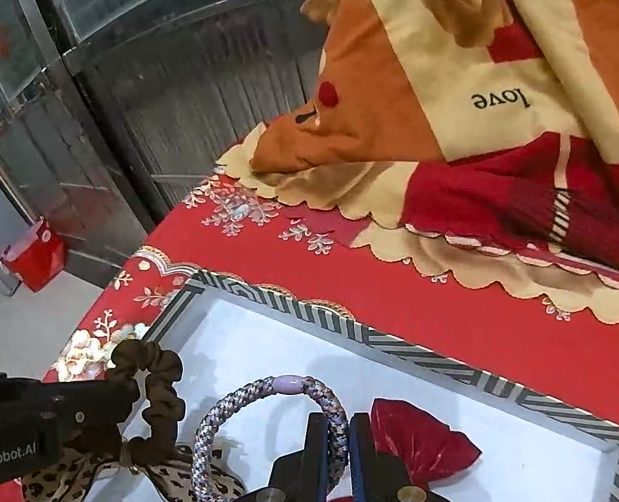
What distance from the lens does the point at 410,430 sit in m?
0.18

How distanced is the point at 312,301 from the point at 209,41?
0.61 meters

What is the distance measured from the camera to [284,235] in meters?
0.35

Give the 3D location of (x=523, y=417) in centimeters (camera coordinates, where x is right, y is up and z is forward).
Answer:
(13.1, -9.5, 17.7)

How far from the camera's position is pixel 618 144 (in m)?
0.23

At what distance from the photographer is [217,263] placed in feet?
1.14

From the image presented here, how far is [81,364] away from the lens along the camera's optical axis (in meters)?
0.29

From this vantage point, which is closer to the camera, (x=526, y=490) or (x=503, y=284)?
(x=526, y=490)

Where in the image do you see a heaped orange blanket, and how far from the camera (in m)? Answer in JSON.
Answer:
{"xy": [535, 88], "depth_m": 0.291}

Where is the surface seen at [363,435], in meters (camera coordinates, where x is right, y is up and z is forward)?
(0.016, -0.053, 0.095)

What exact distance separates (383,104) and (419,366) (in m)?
0.27

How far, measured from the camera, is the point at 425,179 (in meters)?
0.31

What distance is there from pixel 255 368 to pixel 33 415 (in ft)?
0.55

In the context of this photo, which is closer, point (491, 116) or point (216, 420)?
point (216, 420)

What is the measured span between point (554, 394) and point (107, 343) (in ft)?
1.23

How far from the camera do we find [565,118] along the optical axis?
27.5 cm

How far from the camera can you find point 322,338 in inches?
9.90

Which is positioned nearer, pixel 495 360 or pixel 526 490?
pixel 526 490
